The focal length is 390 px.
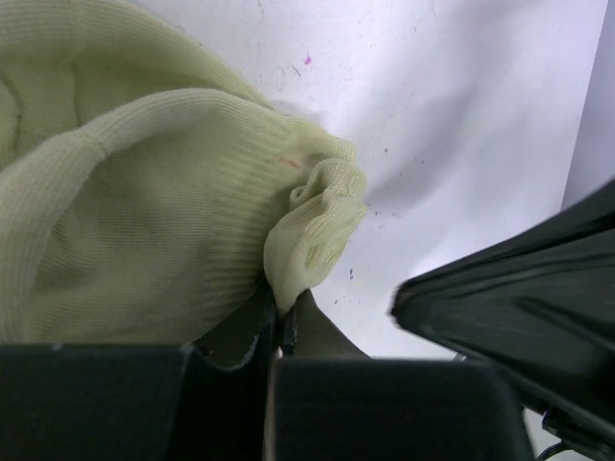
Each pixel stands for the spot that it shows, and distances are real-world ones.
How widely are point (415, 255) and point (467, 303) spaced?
0.435 ft

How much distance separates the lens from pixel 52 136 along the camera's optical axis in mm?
81

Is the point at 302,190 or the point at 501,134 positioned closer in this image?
the point at 302,190

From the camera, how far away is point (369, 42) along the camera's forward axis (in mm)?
160

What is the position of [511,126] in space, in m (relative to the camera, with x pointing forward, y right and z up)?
(0.309, 0.162, 0.083)

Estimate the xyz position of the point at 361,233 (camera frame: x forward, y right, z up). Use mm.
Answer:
(193, 27, -1)

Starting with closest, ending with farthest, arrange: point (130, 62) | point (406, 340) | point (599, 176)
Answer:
point (130, 62), point (406, 340), point (599, 176)

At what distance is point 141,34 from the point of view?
84 millimetres

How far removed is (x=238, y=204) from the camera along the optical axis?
0.121 m

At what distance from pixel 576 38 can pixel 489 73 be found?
204mm

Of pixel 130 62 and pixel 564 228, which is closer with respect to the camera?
pixel 130 62

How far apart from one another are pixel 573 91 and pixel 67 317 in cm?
51.3

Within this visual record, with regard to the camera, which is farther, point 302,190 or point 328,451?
point 302,190

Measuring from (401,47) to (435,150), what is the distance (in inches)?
2.77

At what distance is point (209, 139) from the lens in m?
0.106

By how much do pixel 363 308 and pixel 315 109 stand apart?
11.5 centimetres

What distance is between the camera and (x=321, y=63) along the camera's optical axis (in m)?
0.144

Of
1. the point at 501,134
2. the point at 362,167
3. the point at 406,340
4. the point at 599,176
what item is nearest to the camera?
the point at 362,167

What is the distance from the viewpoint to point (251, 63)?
0.122 m

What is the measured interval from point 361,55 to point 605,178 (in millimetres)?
538

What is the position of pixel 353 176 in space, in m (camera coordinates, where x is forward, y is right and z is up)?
(0.130, 0.015, 0.018)

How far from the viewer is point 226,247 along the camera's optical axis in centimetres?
12.0

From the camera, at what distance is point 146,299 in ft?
0.335
